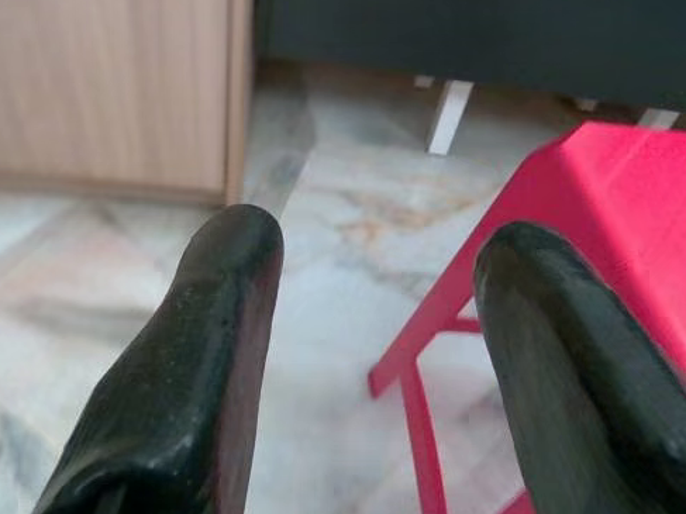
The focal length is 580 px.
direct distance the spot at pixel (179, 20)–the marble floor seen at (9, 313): 42cm
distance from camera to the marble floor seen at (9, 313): 72cm
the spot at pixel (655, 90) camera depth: 88cm
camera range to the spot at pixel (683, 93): 89cm
